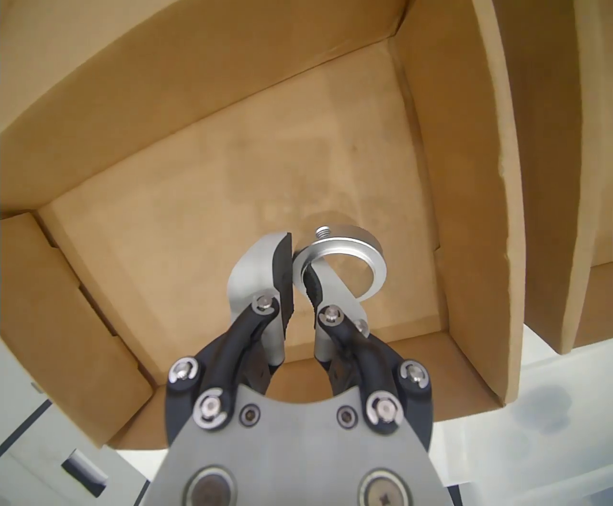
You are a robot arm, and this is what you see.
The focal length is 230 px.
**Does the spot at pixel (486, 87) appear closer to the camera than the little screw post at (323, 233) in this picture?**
yes

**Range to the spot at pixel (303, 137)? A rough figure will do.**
14 centimetres

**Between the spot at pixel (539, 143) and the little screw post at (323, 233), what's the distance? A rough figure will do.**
11 centimetres

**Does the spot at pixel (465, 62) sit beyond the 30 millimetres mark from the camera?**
yes

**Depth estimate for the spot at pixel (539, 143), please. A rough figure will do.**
9 centimetres

